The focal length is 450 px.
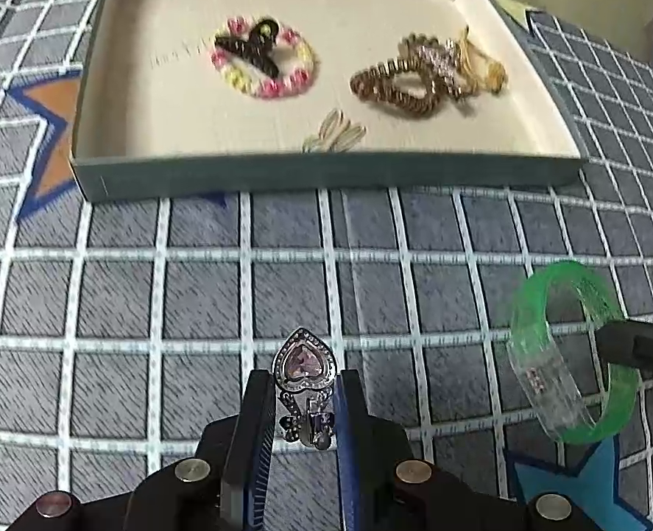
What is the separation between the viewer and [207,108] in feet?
0.765

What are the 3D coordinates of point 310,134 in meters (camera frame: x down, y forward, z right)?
(-0.071, 0.241, -0.008)

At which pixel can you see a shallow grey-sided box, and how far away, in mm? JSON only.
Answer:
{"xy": [324, 179], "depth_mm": 222}

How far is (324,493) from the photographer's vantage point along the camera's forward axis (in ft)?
0.562

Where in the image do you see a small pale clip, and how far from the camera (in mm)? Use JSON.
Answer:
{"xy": [334, 131], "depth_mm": 245}

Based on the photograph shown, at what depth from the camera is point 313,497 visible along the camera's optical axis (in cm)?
17.0

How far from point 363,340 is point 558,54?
35.4 centimetres

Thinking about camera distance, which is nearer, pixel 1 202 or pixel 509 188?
pixel 1 202

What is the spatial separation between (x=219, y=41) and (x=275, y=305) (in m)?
0.162

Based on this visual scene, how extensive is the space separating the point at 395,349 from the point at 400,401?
2.4 centimetres

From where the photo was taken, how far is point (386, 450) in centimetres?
8.3

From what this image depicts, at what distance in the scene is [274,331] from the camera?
0.643 ft

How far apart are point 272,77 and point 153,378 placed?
178 mm

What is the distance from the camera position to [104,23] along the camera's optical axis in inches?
8.71

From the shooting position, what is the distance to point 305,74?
0.831 feet

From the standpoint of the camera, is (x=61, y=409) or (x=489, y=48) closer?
(x=61, y=409)

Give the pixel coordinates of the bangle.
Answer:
(565, 344)

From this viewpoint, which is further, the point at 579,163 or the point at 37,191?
the point at 579,163

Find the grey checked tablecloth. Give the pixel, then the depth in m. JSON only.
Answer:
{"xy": [152, 317], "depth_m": 0.186}

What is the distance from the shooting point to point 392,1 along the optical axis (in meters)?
0.323

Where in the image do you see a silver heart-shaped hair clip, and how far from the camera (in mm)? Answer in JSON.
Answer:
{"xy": [307, 368], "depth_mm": 128}

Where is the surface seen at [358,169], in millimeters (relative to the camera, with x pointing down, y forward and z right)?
(-46, 217, 16)
